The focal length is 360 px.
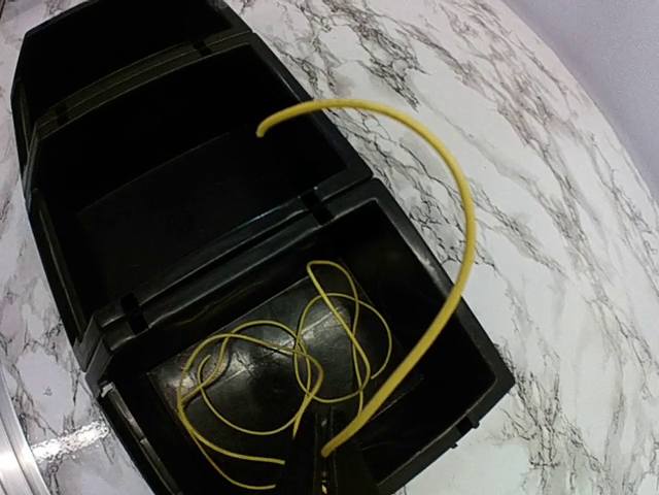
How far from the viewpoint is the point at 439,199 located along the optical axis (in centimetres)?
26.1

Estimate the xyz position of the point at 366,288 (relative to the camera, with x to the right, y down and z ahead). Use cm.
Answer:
(2.8, 2.7, 21.8)

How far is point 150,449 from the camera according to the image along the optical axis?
0.136 m

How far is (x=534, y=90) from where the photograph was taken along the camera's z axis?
13.44 inches

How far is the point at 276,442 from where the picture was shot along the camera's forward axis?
0.184 m

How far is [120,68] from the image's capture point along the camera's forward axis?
25.2cm

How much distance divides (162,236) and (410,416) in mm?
185

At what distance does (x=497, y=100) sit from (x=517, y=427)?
0.306 metres

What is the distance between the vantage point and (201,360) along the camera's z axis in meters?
0.192

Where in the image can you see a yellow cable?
(469, 232)

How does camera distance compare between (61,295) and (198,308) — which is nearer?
(198,308)

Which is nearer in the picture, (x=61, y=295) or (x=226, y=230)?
(x=61, y=295)

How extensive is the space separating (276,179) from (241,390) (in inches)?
5.45

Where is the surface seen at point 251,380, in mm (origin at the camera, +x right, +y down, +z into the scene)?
(-40, 79, 194)

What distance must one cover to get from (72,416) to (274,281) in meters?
0.160

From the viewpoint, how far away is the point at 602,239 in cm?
28.4

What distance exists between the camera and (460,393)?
0.503ft

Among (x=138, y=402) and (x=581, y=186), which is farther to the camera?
(x=581, y=186)
